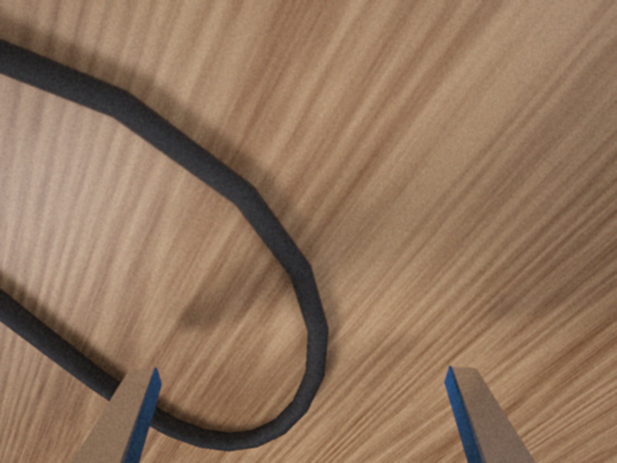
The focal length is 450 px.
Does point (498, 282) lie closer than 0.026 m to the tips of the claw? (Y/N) N
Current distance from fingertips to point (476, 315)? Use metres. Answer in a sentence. It's 0.055 m.
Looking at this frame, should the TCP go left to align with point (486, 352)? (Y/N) N
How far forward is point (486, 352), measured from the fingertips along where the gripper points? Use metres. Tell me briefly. 0.016 m in the pointing direction.
